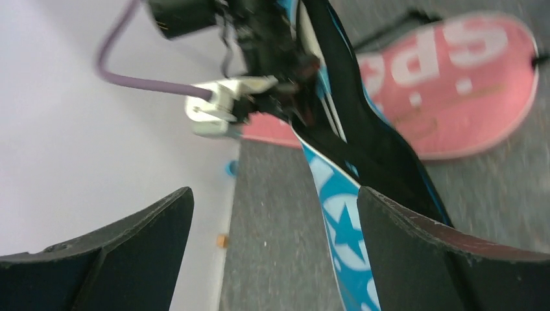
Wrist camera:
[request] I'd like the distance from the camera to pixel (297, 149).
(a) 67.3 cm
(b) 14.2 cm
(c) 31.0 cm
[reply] a
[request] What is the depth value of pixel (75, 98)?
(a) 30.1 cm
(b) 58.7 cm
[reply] b
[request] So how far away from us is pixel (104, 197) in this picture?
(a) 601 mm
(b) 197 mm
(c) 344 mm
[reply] a
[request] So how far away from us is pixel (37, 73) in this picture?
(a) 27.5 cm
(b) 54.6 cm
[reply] b
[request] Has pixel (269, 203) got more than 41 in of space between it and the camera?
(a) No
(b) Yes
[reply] a
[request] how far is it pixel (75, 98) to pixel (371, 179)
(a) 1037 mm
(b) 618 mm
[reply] b
